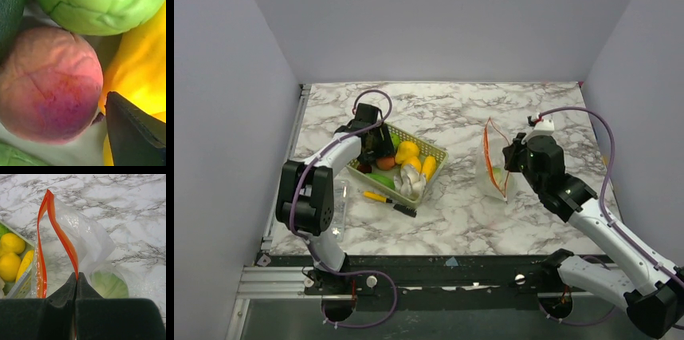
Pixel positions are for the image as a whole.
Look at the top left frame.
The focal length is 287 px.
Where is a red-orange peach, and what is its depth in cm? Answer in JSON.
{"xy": [46, 83], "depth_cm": 13.0}
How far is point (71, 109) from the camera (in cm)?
13.3
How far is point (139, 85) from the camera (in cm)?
15.3
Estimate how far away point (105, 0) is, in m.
0.113
